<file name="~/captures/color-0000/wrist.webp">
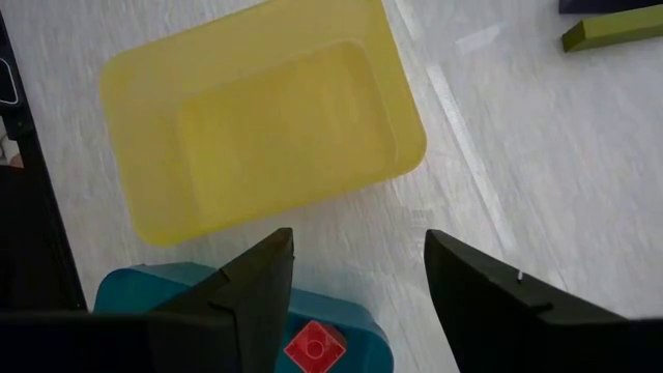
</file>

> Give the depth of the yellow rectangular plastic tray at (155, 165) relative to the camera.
The yellow rectangular plastic tray at (155, 165) sits 0.281 m from the camera.
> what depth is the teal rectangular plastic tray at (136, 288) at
The camera is separated from the teal rectangular plastic tray at (136, 288) by 0.222 m.
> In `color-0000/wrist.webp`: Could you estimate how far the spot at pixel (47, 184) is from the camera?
The range from the camera to the spot at pixel (47, 184) is 0.294 m.
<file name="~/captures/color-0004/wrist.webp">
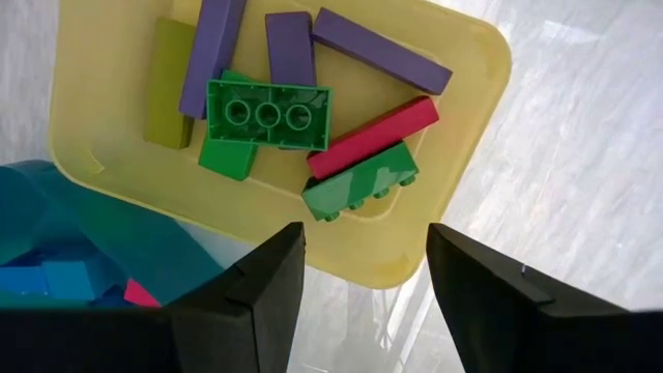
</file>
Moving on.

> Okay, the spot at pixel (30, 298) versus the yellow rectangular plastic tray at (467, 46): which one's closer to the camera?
Depth-wise, of the spot at pixel (30, 298) and the yellow rectangular plastic tray at (467, 46), the nearer is the yellow rectangular plastic tray at (467, 46).
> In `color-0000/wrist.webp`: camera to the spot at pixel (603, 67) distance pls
In camera coordinates, the spot at pixel (603, 67) has a depth of 0.245 m.
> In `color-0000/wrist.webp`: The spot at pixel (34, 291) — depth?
The spot at pixel (34, 291) lies at roughly 0.289 m from the camera.
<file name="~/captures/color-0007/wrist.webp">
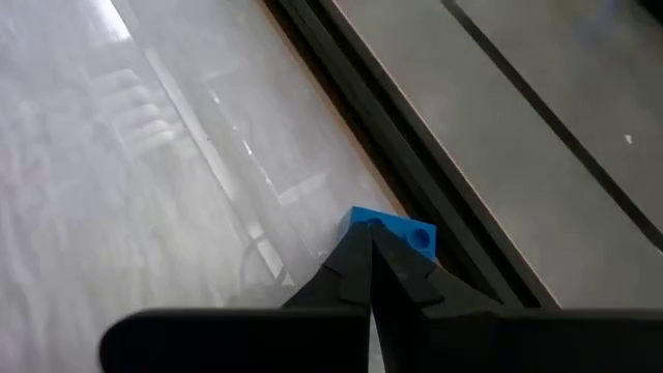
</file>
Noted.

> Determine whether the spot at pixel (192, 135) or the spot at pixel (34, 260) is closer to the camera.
Of the spot at pixel (192, 135) and the spot at pixel (34, 260), the lower depth value goes to the spot at pixel (34, 260).
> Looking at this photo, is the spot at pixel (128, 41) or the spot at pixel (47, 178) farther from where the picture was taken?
Measured from the camera, the farther of the spot at pixel (128, 41) and the spot at pixel (47, 178) is the spot at pixel (128, 41).
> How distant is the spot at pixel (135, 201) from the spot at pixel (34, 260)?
Measured in 3D, the distance from the spot at pixel (34, 260) to the spot at pixel (135, 201) is 0.034 m.
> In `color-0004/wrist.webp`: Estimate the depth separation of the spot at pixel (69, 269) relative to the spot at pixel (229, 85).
The distance from the camera to the spot at pixel (69, 269) exceeds that to the spot at pixel (229, 85) by 0.043 m.
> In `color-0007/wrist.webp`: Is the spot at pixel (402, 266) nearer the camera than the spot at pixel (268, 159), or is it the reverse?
Of the spot at pixel (268, 159) and the spot at pixel (402, 266), the one nearer the lens is the spot at pixel (402, 266).
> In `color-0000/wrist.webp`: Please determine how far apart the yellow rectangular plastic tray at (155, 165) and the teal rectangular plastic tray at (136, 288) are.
In the real scene, the yellow rectangular plastic tray at (155, 165) and the teal rectangular plastic tray at (136, 288) are separated by 0.106 m, point to point.
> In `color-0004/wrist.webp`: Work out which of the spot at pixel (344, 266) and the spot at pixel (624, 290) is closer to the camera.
The nearer to the camera, of the spot at pixel (344, 266) and the spot at pixel (624, 290), is the spot at pixel (344, 266).
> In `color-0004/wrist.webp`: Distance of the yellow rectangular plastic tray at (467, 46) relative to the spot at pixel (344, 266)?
The yellow rectangular plastic tray at (467, 46) lies at a distance from the spot at pixel (344, 266) of about 0.143 m.
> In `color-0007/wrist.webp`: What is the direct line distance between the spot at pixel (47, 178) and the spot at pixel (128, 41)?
Measured point to point, the spot at pixel (47, 178) and the spot at pixel (128, 41) are 0.067 m apart.
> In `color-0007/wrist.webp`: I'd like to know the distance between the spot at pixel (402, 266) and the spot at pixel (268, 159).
The straight-line distance between the spot at pixel (402, 266) and the spot at pixel (268, 159) is 0.081 m.
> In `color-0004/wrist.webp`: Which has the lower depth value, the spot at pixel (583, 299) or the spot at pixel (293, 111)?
Of the spot at pixel (293, 111) and the spot at pixel (583, 299), the one nearer the lens is the spot at pixel (583, 299).
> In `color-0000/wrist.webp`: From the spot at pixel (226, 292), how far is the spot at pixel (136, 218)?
The vector from the spot at pixel (226, 292) to the spot at pixel (136, 218) has a length of 0.258 m.
